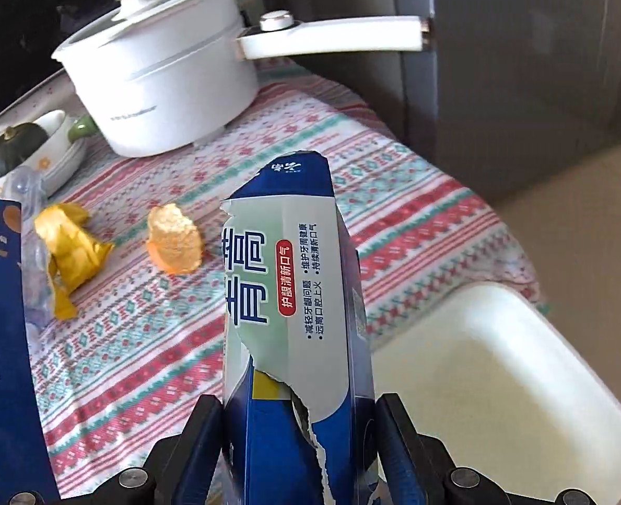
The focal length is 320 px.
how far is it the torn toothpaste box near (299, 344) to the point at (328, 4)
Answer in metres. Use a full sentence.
The straight-line distance between the torn toothpaste box near (299, 344) and the point at (328, 4) is 0.606 metres.
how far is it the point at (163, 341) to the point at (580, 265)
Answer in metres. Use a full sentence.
The straight-line distance between the point at (163, 341) and the point at (580, 265) is 0.634 metres.
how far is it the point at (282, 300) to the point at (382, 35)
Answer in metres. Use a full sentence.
The straight-line distance between the point at (282, 300) and the point at (382, 35) is 0.367 metres.
